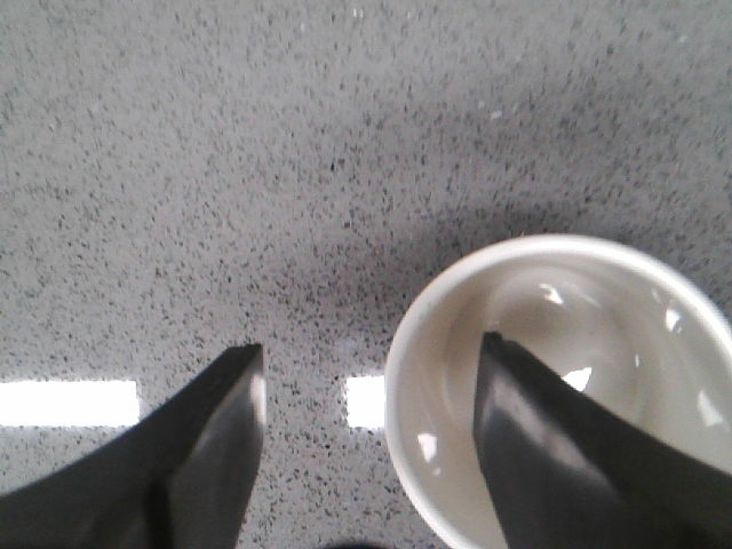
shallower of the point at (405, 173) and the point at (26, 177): The point at (405, 173)
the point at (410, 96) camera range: 25.4 cm
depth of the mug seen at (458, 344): 23.0 cm
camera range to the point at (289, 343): 25.9 cm
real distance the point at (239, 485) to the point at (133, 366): 20.0 cm
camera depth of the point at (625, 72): 23.4 cm
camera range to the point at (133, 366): 27.6 cm
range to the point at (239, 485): 9.9 cm
